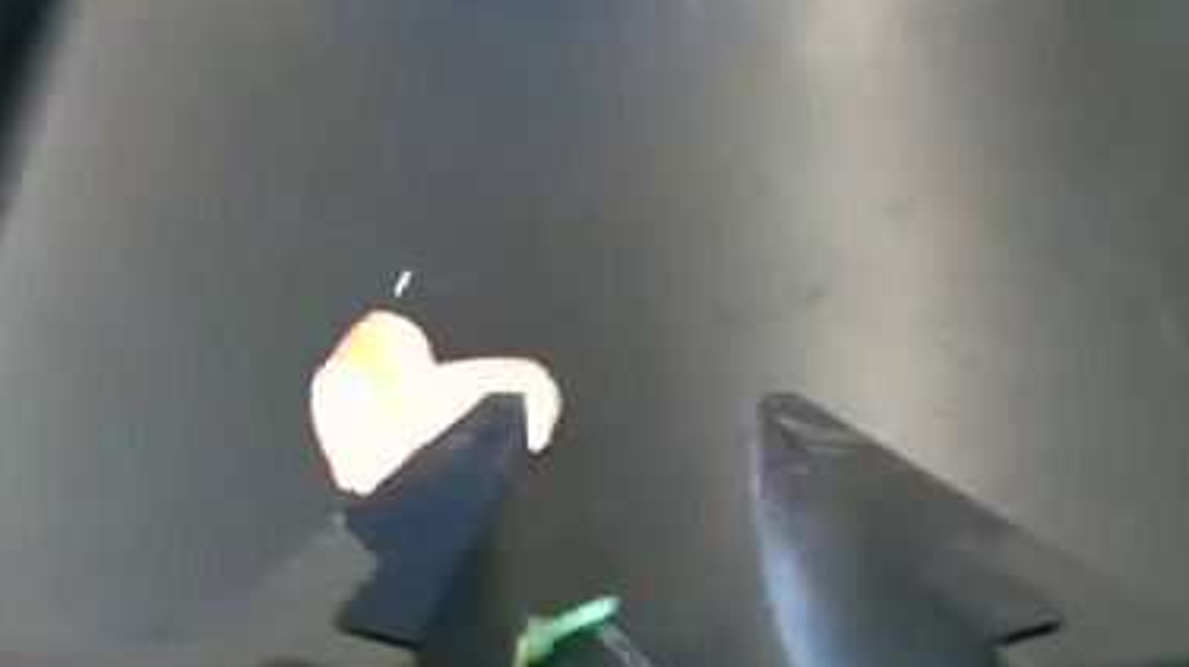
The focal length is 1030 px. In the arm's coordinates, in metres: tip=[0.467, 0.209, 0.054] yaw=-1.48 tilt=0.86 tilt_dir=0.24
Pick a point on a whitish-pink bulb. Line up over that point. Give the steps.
Whitish-pink bulb: pixel (422, 393)
Going straight down, the gripper lands at: (688, 563)
Error right in the image ≈ -0.041 m
Error up in the image ≈ 0.028 m
Image right, in the arm's axes = (cos(yaw), sin(yaw)) = (cos(-1.48), sin(-1.48)) = (0.091, -0.996)
Image up, in the arm's axes = (-sin(yaw), cos(yaw)) = (0.996, 0.091)
Move = error right × image right + error up × image up = -0.041 × (0.091, -0.996) + 0.028 × (0.996, 0.091) = (0.024, 0.043) m
Target = tip + move = (0.467, 0.209) + (0.024, 0.043) = (0.491, 0.252) m
Distance to move = √(0.024² + 0.043²) = 0.049 m
Lined up already (within 0.02 m)? 0.049 ≥ 0.02, so no
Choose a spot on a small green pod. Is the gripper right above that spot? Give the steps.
Small green pod: pixel (554, 633)
Going straight down, the gripper lands at: (688, 563)
Error right in the image ≈ -0.021 m
Error up in the image ≈ -0.009 m
Image right, in the arm's axes = (cos(yaw), sin(yaw)) = (cos(-1.48), sin(-1.48)) = (0.091, -0.996)
Image up, in the arm's axes = (-sin(yaw), cos(yaw)) = (0.996, 0.091)
Move = error right × image right + error up × image up = -0.021 × (0.091, -0.996) + (-0.009) × (0.996, 0.091) = (-0.011, 0.020) m
Target = tip + move = (0.467, 0.209) + (-0.011, 0.020) = (0.456, 0.229) m
Distance to move = √((-0.011)² + 0.020²) = 0.023 m
Lined up (within 0.02 m)? 0.023 ≥ 0.02, so no
